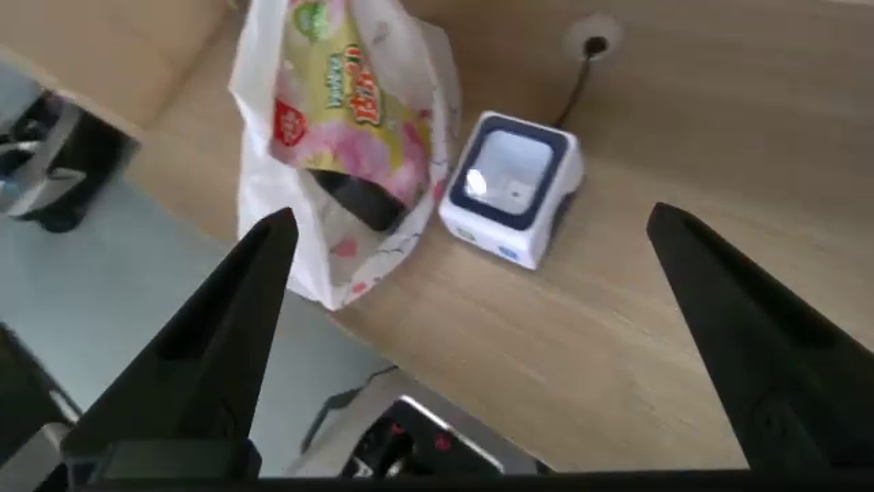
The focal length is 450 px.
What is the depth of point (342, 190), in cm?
40.7
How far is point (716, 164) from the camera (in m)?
0.39
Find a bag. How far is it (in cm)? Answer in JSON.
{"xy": [344, 79], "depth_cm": 38.5}
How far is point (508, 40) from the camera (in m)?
0.51
